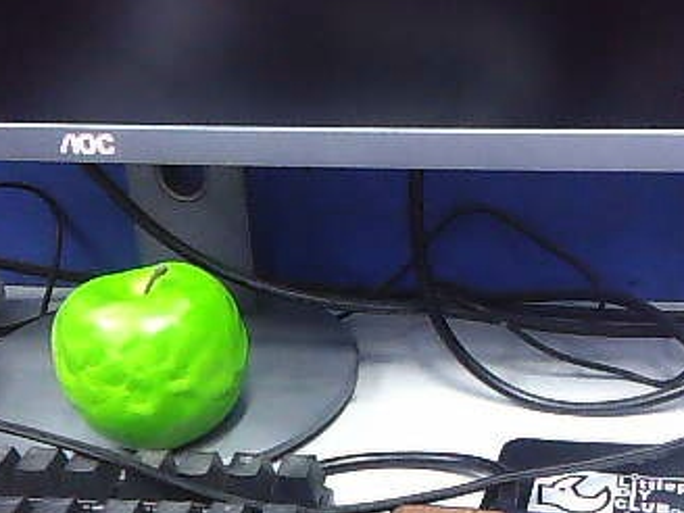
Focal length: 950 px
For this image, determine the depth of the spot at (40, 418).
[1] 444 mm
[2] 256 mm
1
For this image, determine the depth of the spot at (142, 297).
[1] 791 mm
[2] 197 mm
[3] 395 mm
3
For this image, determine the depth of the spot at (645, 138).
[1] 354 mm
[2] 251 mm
1
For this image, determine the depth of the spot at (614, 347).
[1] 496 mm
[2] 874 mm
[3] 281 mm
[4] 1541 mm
1
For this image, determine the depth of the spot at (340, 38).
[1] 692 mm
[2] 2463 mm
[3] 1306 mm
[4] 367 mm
4
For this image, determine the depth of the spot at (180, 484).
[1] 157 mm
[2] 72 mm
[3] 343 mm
3
